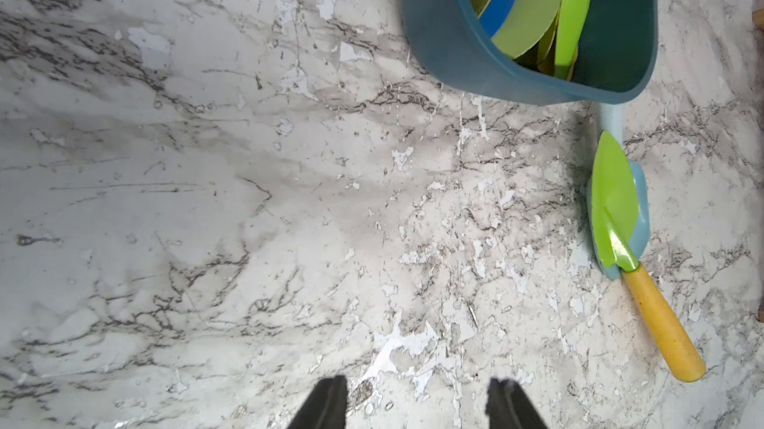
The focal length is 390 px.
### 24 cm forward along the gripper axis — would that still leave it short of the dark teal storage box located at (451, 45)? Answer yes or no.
No

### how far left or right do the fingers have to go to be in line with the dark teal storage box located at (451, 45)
Laterally, the dark teal storage box located at (451, 45) lies away from the gripper tips by 1.8 cm right.

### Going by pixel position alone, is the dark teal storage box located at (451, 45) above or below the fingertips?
In the picture, the dark teal storage box located at (451, 45) is above the fingertips.

